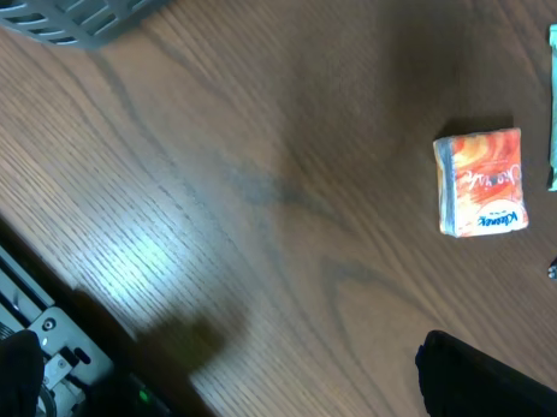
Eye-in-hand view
How far do the fingertips need to slide left or right to match up with the orange tissue pack at (479, 156)? Answer in centimeters. Positive means right. 17.7
In the approach direction, what's the distance between the fingertips and the orange tissue pack at (479, 156)? Answer in centimeters. 19.2
